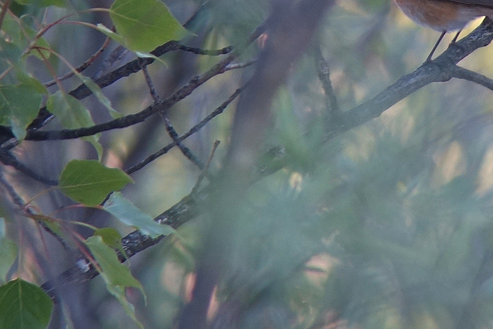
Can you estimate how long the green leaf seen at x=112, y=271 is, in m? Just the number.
0.065
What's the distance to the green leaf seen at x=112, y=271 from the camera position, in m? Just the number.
0.784
